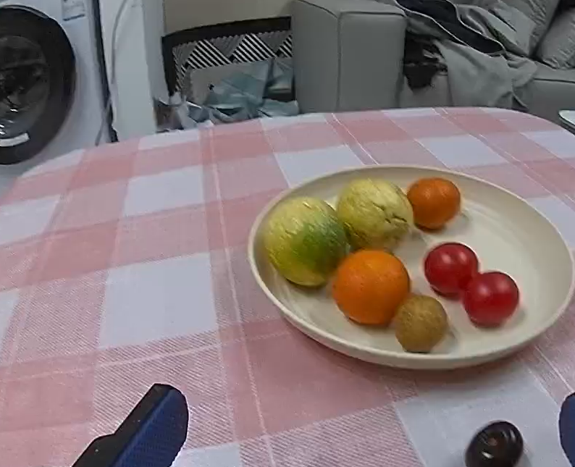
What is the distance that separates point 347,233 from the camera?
266 mm

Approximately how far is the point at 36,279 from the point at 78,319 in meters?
0.071

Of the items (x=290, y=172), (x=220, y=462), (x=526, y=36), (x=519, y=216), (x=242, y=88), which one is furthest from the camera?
(x=242, y=88)

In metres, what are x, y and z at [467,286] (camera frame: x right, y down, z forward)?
(0.095, 0.028, 0.223)

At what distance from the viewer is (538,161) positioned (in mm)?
407

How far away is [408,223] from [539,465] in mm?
157

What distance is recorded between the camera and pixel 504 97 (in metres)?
1.165

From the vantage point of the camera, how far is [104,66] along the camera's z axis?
3.964 feet

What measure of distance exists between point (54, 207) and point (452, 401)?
376mm

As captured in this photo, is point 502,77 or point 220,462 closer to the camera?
point 220,462

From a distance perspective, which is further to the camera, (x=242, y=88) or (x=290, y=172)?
(x=242, y=88)

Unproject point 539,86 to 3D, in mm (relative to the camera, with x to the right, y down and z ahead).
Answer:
(769, -480, 1183)

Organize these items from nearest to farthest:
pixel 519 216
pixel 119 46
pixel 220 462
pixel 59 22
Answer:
pixel 220 462 < pixel 519 216 < pixel 59 22 < pixel 119 46

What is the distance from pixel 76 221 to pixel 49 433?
21.3cm

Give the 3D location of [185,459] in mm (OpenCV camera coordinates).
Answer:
(-49, 97, 175)

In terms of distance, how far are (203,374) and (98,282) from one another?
11.8 cm

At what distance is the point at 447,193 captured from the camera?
290 millimetres

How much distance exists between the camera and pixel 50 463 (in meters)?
0.171

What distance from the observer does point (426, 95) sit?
1155 millimetres

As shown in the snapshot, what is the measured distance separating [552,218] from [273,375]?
257 mm

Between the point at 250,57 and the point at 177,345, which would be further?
the point at 250,57

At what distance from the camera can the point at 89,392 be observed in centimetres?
20.8

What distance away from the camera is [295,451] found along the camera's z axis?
176 millimetres
